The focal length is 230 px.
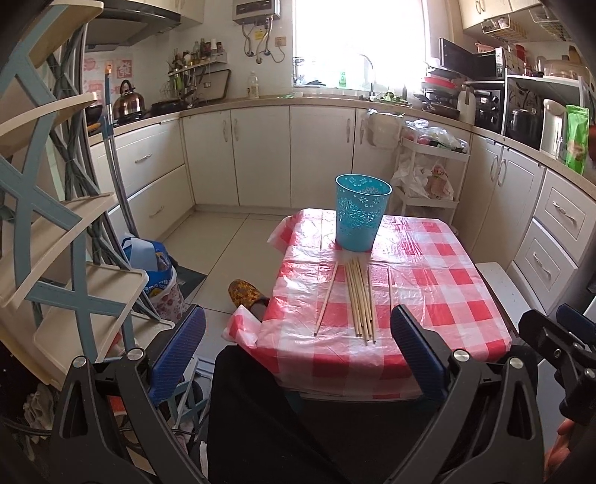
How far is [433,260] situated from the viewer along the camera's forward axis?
0.515m

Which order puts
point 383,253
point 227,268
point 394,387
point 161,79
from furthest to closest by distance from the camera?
point 161,79
point 227,268
point 383,253
point 394,387

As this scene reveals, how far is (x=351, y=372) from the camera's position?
0.311 meters

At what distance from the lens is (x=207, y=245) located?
1301mm

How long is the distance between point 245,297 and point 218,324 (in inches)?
6.54

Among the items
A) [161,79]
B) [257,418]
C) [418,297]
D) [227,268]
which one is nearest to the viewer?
[257,418]

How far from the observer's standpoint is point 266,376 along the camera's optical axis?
1.153ft

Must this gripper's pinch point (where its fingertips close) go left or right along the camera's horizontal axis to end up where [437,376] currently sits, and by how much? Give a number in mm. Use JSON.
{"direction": "right", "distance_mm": 51}

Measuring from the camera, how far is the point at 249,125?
123.3 centimetres

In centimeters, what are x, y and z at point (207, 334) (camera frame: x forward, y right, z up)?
(81.4, -35.4, -36.7)

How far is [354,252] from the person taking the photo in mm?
551

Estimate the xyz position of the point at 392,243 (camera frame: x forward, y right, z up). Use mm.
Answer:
(581, 259, -4)

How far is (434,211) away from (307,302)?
110.6 cm

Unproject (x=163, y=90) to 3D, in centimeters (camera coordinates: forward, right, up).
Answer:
(141.1, -114.8, 130.9)

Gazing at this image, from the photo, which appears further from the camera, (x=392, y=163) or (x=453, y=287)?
(x=392, y=163)

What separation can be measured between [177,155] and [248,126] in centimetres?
52.9

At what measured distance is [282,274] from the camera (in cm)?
47.9

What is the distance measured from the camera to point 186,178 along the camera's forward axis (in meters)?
1.454

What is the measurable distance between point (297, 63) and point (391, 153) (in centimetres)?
108.7

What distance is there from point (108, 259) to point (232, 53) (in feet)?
6.043

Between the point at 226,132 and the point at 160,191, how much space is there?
1.800ft

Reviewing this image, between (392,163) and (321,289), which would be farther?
(392,163)

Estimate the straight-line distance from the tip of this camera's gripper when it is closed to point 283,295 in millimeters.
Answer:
303

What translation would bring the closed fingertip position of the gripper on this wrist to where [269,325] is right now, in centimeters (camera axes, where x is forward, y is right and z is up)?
(23.5, -4.4, -10.5)

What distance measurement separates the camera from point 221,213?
5.328 ft

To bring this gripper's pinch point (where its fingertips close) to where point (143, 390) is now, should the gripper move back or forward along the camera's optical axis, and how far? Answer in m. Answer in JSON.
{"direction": "back", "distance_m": 0.082}
